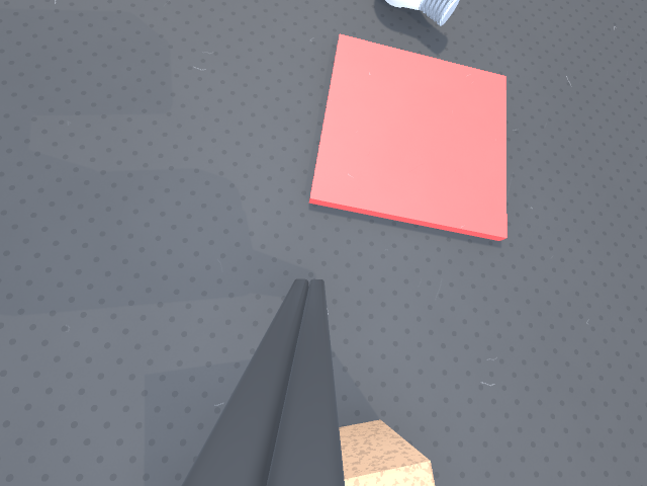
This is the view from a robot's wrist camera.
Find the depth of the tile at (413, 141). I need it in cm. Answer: 18.2 cm
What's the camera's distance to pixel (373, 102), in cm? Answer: 18.5 cm
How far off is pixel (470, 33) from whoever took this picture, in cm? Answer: 21.8 cm
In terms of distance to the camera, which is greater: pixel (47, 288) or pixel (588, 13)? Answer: pixel (588, 13)
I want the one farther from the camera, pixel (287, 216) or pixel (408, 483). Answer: pixel (287, 216)
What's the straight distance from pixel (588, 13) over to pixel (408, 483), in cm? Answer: 32.4 cm
